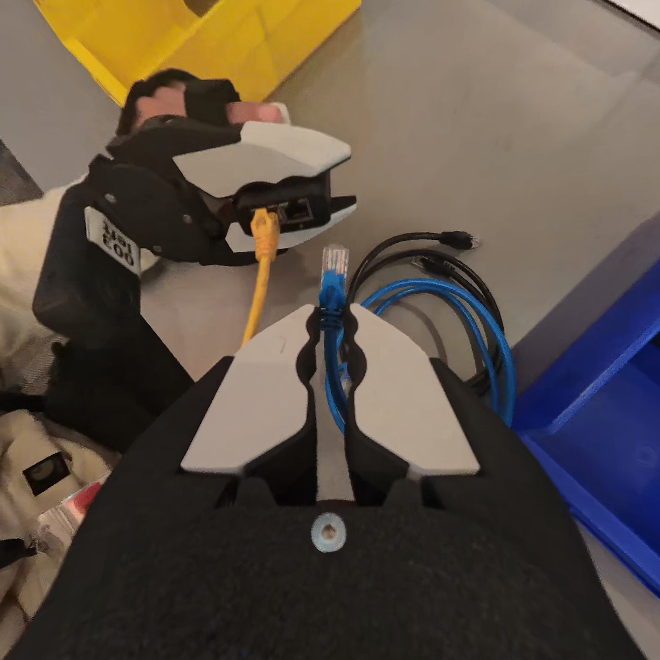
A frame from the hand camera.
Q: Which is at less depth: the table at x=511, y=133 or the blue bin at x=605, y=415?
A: blue bin
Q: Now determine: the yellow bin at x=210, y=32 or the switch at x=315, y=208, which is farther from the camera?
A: yellow bin
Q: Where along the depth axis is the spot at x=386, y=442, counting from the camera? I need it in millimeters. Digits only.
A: 68
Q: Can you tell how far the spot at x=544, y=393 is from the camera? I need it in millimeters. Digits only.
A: 208
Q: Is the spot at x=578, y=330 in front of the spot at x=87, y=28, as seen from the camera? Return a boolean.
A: true
